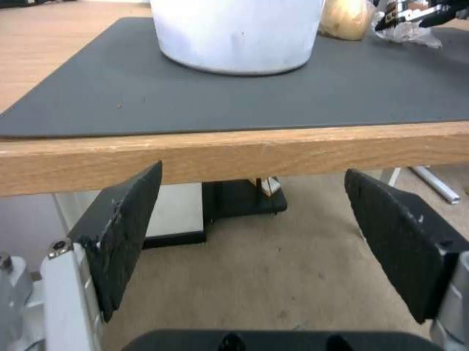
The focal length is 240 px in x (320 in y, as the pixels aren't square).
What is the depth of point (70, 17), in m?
0.449
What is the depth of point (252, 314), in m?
0.895
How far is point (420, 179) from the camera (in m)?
1.539
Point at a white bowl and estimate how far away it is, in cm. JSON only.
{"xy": [232, 37], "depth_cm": 21.9}
